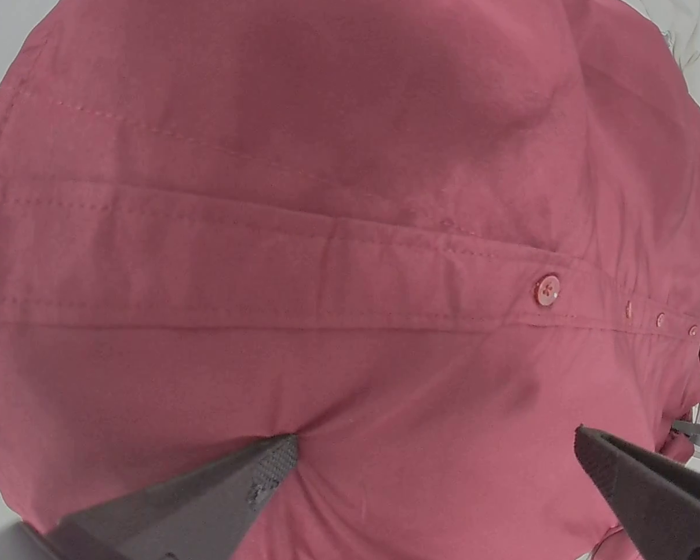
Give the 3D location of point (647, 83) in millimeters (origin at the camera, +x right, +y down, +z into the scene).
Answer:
(151, -112, 91)

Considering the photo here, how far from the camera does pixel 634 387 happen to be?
143mm

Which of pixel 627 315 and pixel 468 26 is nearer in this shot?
pixel 468 26

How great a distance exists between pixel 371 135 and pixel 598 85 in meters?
0.124

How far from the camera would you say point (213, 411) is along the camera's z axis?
2.79 inches

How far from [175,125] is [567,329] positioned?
144 millimetres

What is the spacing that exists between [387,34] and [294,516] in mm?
147

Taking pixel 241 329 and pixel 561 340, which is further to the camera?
pixel 561 340

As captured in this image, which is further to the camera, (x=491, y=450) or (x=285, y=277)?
(x=491, y=450)

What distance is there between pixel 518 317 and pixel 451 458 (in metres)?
0.058

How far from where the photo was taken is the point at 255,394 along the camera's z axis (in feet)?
0.245

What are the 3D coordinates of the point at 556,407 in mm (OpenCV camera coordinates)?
(91, 60, 109)

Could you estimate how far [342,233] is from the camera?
72 millimetres

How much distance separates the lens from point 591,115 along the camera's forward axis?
0.318 ft

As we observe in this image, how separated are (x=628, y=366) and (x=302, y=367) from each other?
20.2 centimetres

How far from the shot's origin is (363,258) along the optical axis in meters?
0.074

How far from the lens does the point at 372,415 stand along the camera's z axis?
0.281 feet

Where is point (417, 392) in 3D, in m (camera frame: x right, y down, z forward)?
(0.019, 0.035, 0.087)

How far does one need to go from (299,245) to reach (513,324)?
2.89 inches

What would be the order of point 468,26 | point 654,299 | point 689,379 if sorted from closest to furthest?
point 468,26 → point 654,299 → point 689,379

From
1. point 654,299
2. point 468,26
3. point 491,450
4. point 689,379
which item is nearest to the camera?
point 468,26

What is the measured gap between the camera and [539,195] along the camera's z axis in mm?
84

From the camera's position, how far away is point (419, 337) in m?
0.083
